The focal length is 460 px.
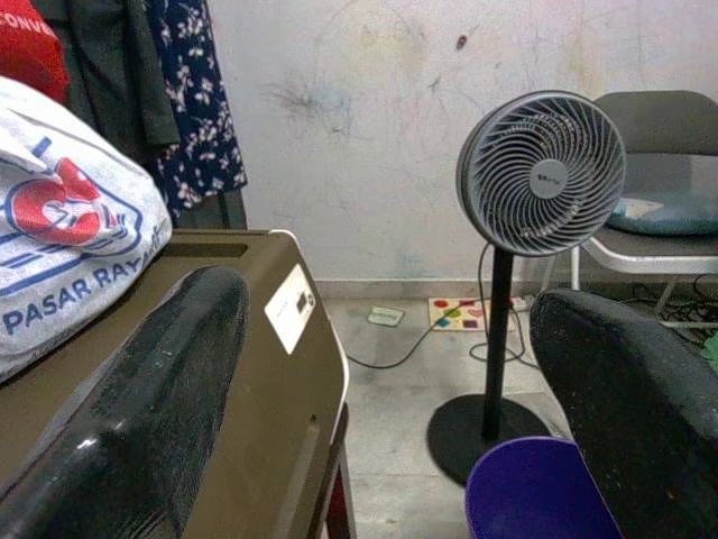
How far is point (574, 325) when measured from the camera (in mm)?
85

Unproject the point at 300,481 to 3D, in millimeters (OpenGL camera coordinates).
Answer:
(-50, -175, -376)

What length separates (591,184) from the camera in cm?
73.1

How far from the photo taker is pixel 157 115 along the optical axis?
872 mm

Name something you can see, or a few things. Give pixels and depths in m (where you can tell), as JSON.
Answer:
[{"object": "bucket", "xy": [533, 494]}, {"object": "case", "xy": [269, 371], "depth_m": 0.367}]

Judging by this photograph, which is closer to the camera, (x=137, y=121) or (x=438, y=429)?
(x=137, y=121)

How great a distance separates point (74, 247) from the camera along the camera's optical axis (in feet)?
1.10

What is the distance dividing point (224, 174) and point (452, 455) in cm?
90.2

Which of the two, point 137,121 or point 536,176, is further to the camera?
point 137,121

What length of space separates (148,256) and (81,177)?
8.8 centimetres

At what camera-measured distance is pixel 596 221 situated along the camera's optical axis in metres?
0.74

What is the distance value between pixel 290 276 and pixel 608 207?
0.56 meters

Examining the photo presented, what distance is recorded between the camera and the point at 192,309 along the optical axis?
0.07 m

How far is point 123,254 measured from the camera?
1.208 ft

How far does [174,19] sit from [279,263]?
0.87 m

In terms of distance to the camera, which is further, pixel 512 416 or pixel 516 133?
pixel 512 416

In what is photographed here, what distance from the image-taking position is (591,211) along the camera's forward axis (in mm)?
741

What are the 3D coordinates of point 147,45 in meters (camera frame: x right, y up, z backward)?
(-0.397, 0.415, -0.849)
